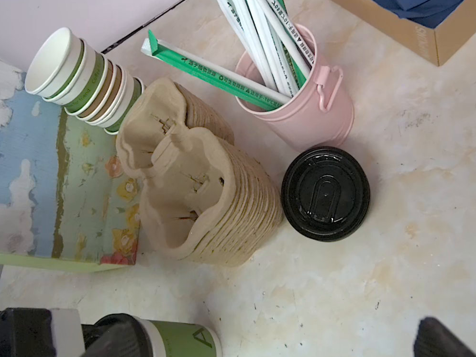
To crop the black lid located at (326, 184) out of the photo while keeping the cup located at (313, 118), which edge should you trim from: bottom or top? Format: JSON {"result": "bottom"}
If a tool sits on the left side of the cup located at (313, 118) in the camera's view and pushes it sideways, will the cup located at (313, 118) move away from the gripper? Format: JSON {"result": "yes"}
